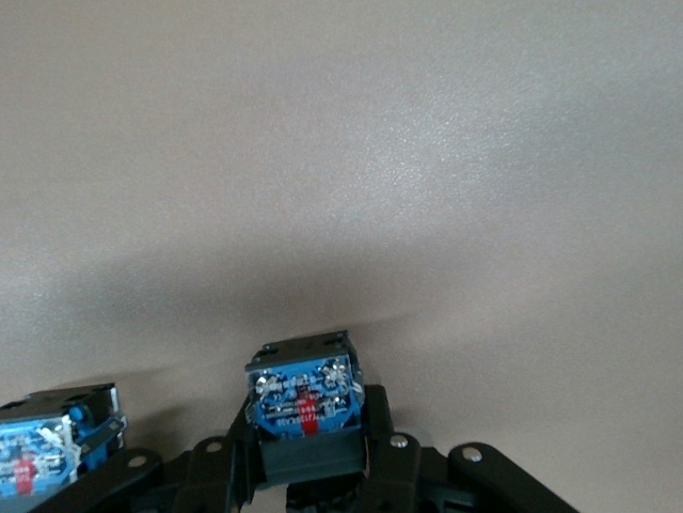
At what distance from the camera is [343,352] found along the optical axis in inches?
5.20

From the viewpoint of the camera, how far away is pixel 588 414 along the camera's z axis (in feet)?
0.520

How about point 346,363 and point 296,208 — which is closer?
point 346,363

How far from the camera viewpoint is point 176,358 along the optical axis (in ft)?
0.522

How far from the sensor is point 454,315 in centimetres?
15.6

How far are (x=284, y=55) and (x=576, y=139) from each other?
0.111 meters

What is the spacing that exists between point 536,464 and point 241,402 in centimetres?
11.8

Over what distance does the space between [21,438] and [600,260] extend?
0.691 ft

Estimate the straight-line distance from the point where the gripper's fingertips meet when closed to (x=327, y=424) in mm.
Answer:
37

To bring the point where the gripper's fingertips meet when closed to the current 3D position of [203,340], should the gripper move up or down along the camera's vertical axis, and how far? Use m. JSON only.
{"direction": "up", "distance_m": 0.028}

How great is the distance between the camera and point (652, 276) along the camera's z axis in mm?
154

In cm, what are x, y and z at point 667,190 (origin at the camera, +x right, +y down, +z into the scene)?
(12.0, -2.5, 15.1)

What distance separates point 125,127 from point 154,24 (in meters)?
0.039

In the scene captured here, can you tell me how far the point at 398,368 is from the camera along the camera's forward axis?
0.519 feet

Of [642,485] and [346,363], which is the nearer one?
[346,363]

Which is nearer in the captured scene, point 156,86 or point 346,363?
point 346,363

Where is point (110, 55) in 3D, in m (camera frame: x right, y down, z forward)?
(-0.085, -0.074, 0.150)

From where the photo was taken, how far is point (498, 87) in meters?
0.149

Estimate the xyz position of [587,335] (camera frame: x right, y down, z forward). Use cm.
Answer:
(9.3, 2.9, 15.6)

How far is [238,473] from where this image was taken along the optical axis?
4.55 inches

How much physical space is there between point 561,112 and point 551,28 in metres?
0.030

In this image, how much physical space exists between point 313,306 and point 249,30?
10.3cm

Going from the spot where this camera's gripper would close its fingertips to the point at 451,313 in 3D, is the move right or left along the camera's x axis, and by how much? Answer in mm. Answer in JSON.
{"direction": "right", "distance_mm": 52}

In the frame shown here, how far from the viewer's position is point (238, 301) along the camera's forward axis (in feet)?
0.515

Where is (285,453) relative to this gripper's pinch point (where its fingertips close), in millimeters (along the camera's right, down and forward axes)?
(-7, 1, -36)
